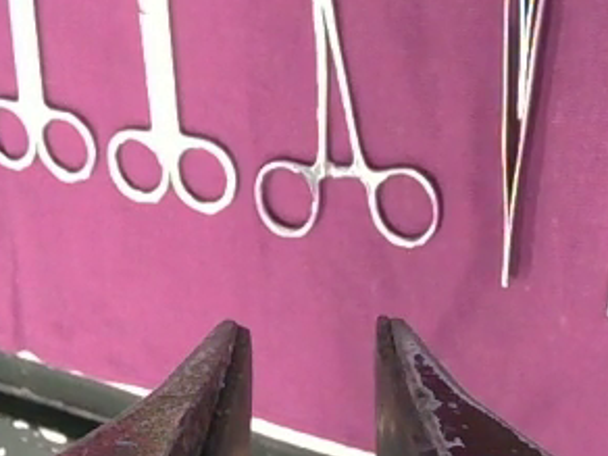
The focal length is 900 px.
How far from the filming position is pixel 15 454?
44.3 centimetres

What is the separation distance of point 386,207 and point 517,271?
0.157ft

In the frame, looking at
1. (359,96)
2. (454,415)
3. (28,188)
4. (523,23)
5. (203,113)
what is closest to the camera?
(454,415)

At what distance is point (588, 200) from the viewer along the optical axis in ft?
0.894

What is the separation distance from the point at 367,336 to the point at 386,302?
17 millimetres

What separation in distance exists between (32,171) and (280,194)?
0.352 feet

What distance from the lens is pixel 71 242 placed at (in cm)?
36.5

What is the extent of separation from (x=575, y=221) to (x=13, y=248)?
0.230 meters

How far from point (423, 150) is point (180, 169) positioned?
93 millimetres

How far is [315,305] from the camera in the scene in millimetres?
330

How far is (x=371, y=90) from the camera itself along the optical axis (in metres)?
0.285

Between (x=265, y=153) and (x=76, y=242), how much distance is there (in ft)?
0.326

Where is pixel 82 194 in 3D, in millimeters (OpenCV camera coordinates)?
(-86, -13, 353)

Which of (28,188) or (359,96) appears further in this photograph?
(28,188)

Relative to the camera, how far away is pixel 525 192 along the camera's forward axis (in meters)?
0.279

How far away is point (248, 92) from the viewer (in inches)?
11.96

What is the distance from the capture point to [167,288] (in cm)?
35.6

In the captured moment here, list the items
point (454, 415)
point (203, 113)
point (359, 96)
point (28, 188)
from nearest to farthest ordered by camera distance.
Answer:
point (454, 415)
point (359, 96)
point (203, 113)
point (28, 188)

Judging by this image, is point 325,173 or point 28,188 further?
point 28,188

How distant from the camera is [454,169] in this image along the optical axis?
0.936 feet

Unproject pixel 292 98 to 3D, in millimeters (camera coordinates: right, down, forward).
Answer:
(-4, -43, 298)

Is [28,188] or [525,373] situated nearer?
[525,373]

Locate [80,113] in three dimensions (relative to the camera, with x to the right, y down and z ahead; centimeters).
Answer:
(-8.3, -4.3, 33.6)
